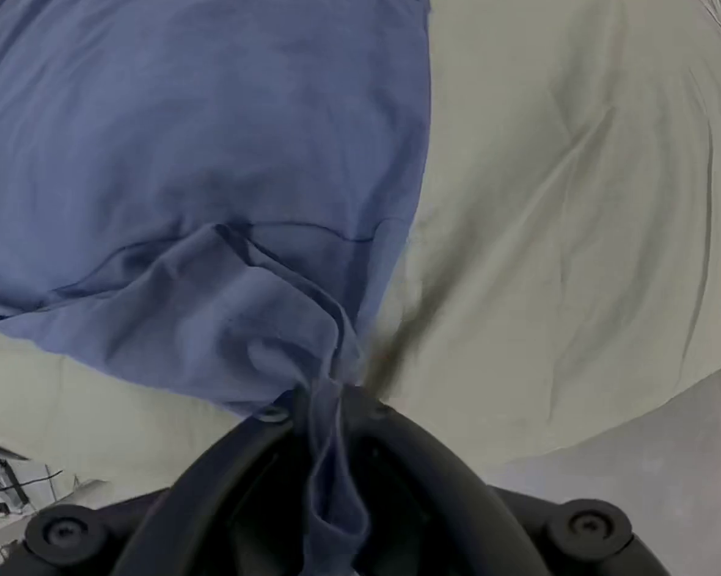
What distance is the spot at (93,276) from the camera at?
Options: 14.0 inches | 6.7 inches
6.7 inches
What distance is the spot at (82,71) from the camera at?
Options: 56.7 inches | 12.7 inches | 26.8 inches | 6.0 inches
6.0 inches
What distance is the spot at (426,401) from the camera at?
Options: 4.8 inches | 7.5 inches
7.5 inches
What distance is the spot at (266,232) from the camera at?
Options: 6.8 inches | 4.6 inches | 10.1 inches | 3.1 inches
6.8 inches
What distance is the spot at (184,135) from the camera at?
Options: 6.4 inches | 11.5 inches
6.4 inches
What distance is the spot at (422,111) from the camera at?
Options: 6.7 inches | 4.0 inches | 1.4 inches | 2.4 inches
6.7 inches
